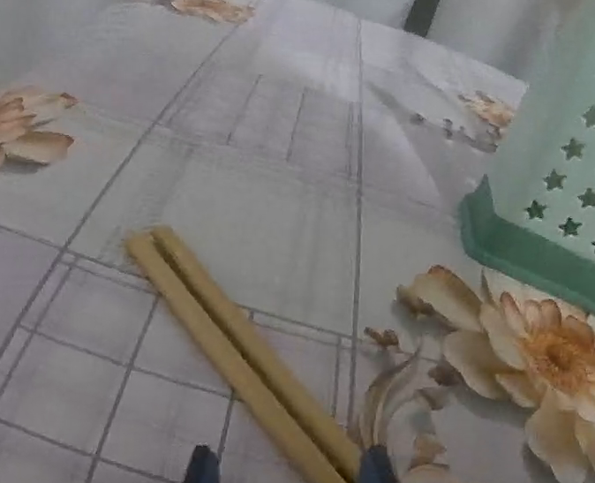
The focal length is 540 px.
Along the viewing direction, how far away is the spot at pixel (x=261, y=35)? About 15.2 in.
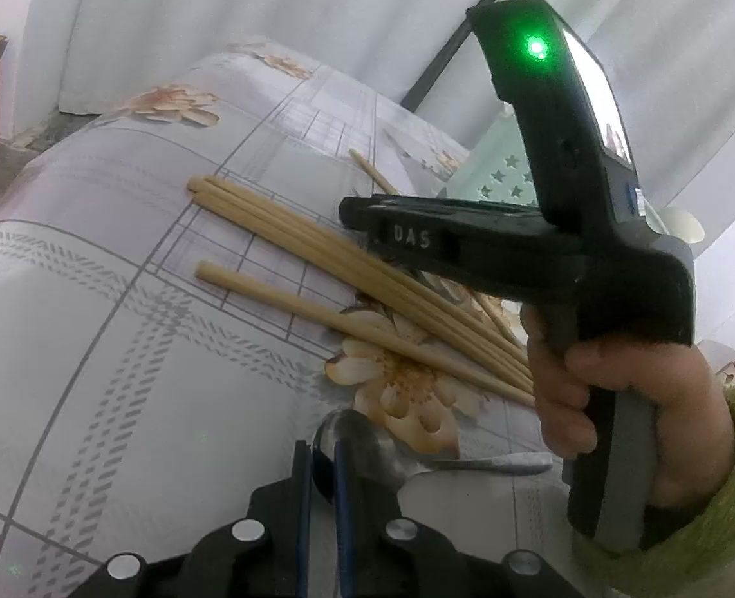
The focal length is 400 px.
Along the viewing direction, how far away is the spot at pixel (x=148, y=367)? About 4.3 in.
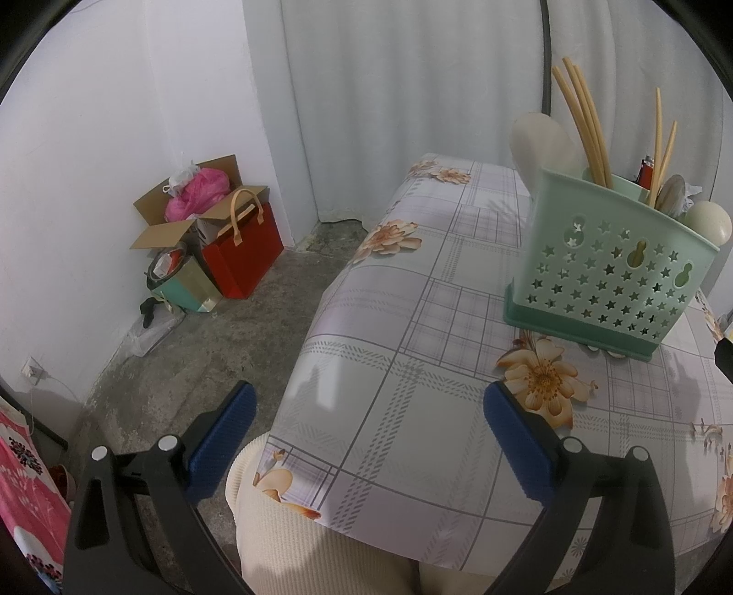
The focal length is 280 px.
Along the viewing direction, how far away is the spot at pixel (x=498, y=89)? About 25.4 in.
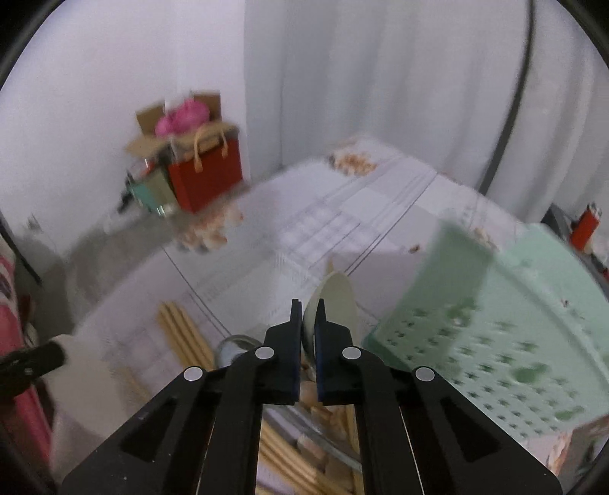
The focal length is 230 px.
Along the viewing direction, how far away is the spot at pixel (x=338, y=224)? About 10.9 in.
